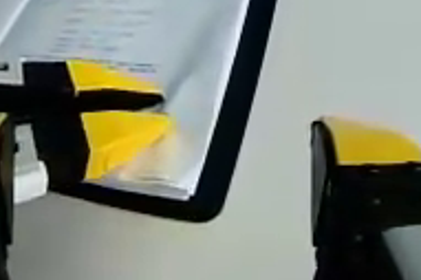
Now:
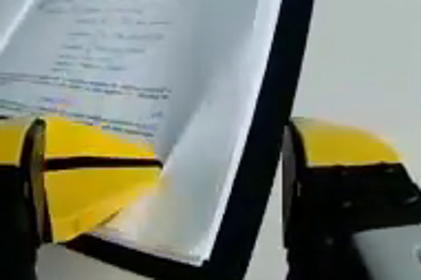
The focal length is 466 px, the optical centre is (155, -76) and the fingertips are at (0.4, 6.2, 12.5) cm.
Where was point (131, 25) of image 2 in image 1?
[122, 14]
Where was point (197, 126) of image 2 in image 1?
[182, 95]
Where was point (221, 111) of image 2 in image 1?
[202, 85]
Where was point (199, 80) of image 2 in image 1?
[184, 60]
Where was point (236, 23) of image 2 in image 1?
[214, 16]
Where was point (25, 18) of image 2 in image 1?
[26, 8]
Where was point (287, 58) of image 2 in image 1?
[254, 44]
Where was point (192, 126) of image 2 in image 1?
[179, 95]
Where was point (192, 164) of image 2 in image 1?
[179, 123]
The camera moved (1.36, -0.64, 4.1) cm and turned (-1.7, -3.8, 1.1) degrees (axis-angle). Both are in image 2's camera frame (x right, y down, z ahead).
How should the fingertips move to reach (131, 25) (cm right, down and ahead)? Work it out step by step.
Same point in image 1: (122, 14)
Lens distortion: small
Corrected for the turn = (122, 14) rotated by (1.7, 3.8, -1.1) degrees = (155, 0)
Shift in y = 0 - 25 = -25 px
Pixels from centre = 0 - (-76) = 76 px
Depth = (focal length * move down - pixels from centre * move ahead) / shift = (466 * (-0.64) - 76 * 4.1) / (-25) = (-298.24 - 311.6) / (-25) = -609.84 / (-25) = 24.4 cm
Right of the camera = (x - centre x) * depth / focal length = (131 - 155) * 24.4 / 466 = -1.3 cm
Down from the camera = (y - centre y) * depth / focal length = (25 - (-76)) * 24.4 / 466 = 5.3 cm
Offset = (right, down, depth) - fingertips = (-1.3, 5.3, 24.4) - (0.4, 6.2, 12.5) = (-1.7, -0.9, 11.9) cm
Between the fingers? no
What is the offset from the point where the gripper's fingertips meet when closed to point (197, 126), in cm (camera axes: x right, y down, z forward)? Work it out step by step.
Same point in image 1: (182, 95)
Lens distortion: too large to triangulate
Depth by eye: about 17.4 cm
Right of the camera: about 1.7 cm
Down from the camera: about 8.1 cm
Offset = (right, down, depth) - fingertips = (1.7, 8.1, 17.4) - (0.4, 6.2, 12.5) = (1.3, 1.9, 4.9) cm
Between the fingers? no
